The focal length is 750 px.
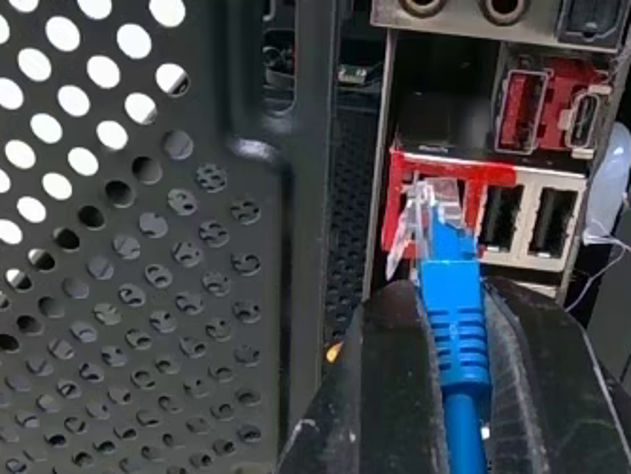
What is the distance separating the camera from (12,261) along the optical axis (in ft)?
0.454

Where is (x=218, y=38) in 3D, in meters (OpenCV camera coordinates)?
(-0.014, -0.029, 0.112)

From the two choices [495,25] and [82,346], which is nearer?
[495,25]

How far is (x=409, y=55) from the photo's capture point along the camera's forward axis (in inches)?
4.79

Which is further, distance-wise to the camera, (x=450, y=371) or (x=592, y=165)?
(x=592, y=165)

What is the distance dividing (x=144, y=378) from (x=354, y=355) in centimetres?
8.8

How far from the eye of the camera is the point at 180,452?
0.532 ft

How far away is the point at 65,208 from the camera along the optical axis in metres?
0.131

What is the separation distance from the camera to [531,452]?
64 mm

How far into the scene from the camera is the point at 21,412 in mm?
161

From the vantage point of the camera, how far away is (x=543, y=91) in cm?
11.3

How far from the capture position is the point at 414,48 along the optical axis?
12.1cm

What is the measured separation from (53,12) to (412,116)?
58mm

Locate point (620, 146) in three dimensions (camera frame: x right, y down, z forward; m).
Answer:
(0.050, -0.015, 0.118)

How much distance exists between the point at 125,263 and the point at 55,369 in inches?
1.27

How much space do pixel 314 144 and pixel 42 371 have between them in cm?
7.7

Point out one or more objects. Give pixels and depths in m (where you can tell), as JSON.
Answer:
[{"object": "red-framed port", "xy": [397, 204], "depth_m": 0.127}, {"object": "blue ethernet cable", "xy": [458, 410]}]

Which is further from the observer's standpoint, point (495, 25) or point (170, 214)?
point (170, 214)
